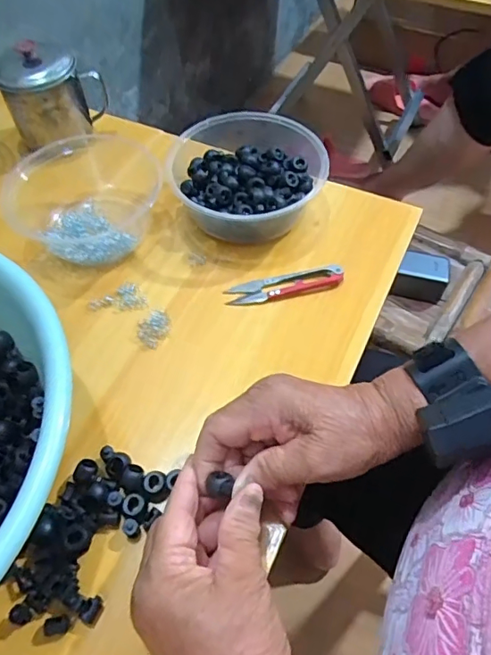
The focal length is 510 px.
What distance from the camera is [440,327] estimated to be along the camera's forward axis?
738mm

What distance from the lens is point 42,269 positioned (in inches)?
18.13

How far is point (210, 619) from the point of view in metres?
0.251

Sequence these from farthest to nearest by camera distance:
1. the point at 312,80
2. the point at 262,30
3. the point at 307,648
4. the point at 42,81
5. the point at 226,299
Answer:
the point at 312,80
the point at 262,30
the point at 307,648
the point at 42,81
the point at 226,299

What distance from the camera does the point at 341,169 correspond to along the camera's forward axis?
1290 mm

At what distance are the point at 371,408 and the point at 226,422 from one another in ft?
0.294

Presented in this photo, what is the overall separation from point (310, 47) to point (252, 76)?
0.400 metres

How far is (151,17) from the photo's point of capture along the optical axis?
0.907m

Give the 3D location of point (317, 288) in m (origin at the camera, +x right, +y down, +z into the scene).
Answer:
(0.062, -0.034, 0.442)

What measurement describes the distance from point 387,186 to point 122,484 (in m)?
0.899

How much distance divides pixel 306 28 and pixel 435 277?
3.951ft

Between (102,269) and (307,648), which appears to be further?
(307,648)

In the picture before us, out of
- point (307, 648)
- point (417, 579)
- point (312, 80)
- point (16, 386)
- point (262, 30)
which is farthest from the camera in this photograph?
point (312, 80)

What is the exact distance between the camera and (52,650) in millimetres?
307

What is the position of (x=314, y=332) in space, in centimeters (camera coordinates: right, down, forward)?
(5.8, 0.4, 43.2)

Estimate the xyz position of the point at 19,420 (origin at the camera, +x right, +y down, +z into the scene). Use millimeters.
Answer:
(-157, 64, 356)

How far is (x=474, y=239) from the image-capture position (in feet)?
3.762

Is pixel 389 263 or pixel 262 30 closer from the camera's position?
pixel 389 263

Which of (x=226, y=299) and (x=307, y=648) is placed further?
(x=307, y=648)

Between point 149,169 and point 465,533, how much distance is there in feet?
1.411

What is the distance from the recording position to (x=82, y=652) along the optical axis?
1.005 ft

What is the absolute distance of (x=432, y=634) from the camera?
0.812ft

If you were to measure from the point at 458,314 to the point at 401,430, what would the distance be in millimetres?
495
